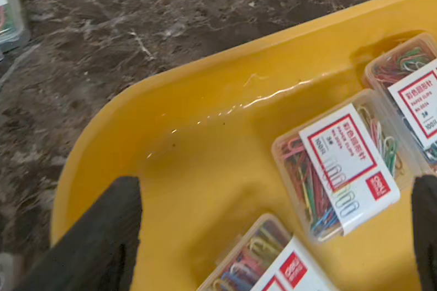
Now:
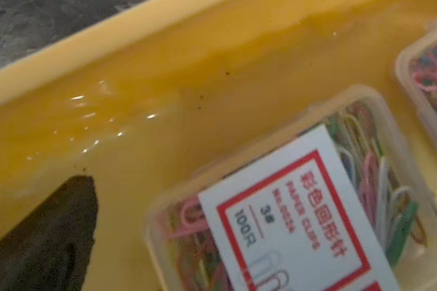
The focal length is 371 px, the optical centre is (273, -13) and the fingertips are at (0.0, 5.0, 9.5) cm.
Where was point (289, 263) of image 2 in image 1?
[341, 161]
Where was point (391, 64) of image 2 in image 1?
[364, 69]
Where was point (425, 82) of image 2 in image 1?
[379, 78]
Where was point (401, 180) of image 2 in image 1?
[387, 133]
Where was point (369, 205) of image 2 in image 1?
[374, 139]
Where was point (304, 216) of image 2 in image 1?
[346, 141]
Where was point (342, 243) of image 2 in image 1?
[363, 153]
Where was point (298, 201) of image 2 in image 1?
[343, 135]
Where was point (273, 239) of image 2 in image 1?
[333, 151]
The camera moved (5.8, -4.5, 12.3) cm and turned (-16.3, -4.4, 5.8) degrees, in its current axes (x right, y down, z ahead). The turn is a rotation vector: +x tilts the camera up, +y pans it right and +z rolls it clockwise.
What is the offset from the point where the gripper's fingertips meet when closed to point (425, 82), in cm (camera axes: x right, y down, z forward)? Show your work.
Match in image 1: (379, 78)
Lens distortion: small
Without the rotation = (379, 78) rotated by (16.3, 4.4, -5.8) degrees = (411, -41)
Parallax in y = -41 − 82 = -123 px
Pixels from centre = -41 − (-13) = -28 px
Depth = (focal length × move down − pixels from centre × move ahead) / parallax = (371 × (-4.5) − (-28) × 12.3) / (-123) = (-1669.5 − (-344.4)) / (-123) = -1325.1 / (-123) = 10.8 cm
Right of the camera ≈ 4.4 cm
Down from the camera ≈ 2.6 cm
Offset = (right, down, depth) − fingertips = (4.4, 2.6, 10.8) − (0.0, 5.0, 9.5) = (4.4, -2.4, 1.3) cm
Is that point where the fingertips would close? no
